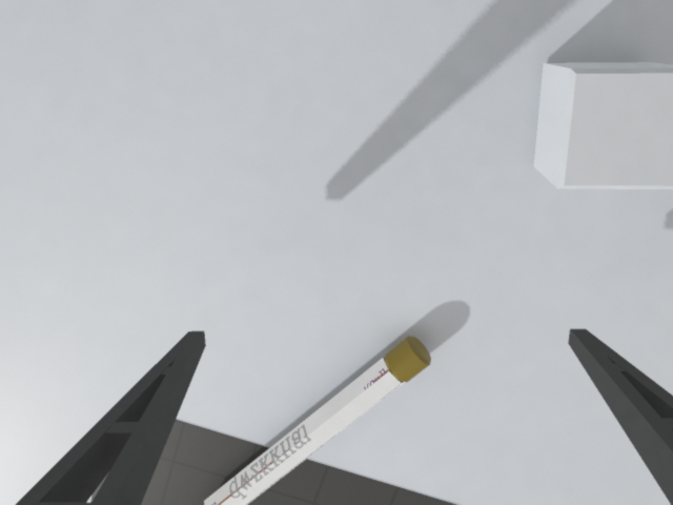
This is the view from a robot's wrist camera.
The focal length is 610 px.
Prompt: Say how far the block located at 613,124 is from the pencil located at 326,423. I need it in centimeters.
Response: about 11.6 centimeters

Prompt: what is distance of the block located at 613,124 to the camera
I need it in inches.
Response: about 5.3 inches

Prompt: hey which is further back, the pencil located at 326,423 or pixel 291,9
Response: the pencil located at 326,423

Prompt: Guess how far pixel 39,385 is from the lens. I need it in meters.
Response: about 0.202 meters

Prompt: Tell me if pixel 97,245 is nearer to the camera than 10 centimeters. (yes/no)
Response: no

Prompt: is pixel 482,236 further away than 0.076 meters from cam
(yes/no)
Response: yes

